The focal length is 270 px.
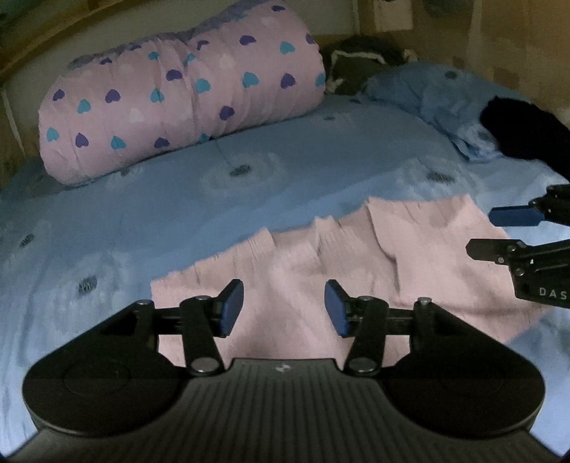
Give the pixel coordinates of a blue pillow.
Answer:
(435,96)

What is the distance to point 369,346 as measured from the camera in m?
0.070

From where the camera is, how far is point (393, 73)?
0.789 m

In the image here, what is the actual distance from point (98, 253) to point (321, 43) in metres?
1.242

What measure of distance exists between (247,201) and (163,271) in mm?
177

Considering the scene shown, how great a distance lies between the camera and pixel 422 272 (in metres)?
0.261

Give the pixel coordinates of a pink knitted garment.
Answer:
(356, 264)

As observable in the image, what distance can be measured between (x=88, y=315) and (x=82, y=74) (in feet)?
2.162

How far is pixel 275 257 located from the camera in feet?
1.008

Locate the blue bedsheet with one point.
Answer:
(178, 214)

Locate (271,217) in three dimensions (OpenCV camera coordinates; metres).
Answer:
(-0.019, -0.009, 0.384)

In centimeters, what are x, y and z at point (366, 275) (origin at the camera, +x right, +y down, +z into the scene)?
(8.7, 5.5, 27.4)

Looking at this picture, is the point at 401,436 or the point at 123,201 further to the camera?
the point at 123,201

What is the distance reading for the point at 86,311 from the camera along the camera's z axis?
27.0cm

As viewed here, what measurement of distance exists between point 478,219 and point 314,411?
35.3 centimetres

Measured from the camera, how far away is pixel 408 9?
0.783 meters

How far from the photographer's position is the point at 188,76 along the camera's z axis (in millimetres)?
564

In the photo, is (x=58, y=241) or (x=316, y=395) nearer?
(x=316, y=395)

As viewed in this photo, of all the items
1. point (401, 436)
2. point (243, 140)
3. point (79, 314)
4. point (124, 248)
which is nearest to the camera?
point (401, 436)

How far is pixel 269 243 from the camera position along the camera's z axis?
321 millimetres
